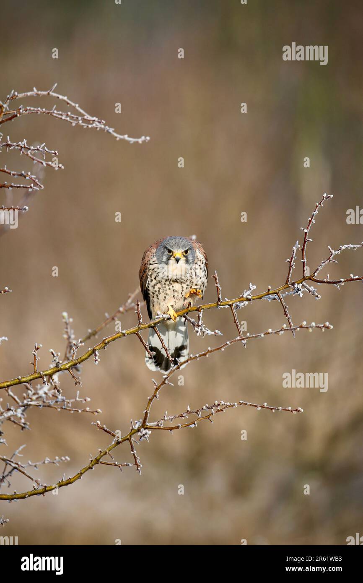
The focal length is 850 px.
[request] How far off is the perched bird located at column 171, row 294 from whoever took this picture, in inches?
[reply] 57.7 in.
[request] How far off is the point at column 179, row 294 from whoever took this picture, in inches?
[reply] 57.5 in.
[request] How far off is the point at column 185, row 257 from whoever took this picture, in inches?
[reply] 56.4 in.
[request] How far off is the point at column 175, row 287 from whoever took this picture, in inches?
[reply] 57.3 in.
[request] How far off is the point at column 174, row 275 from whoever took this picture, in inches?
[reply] 56.8 in.
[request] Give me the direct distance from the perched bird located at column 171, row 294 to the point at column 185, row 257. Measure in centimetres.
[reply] ~7.4 cm
